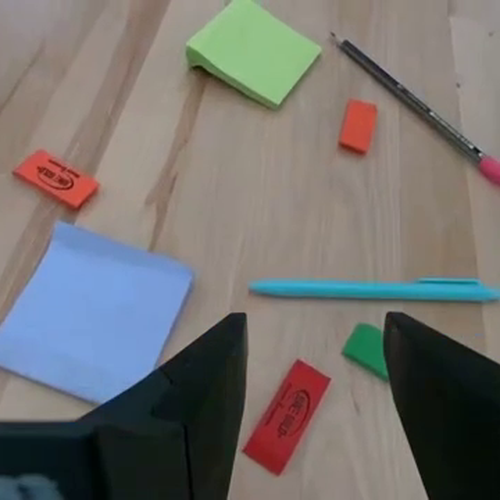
Operator: To correct an aim that landed on the red eraser seen at (284, 424) when the small green eraser seen at (363, 349) was the target, which way in the image should it move, left or right?
Robot: Right
Operator: In normalised coordinates running from -1 at the right edge to +1 at the left edge, is the small green eraser seen at (363, 349)'s horizontal coordinate negative or positive?
Robot: Negative
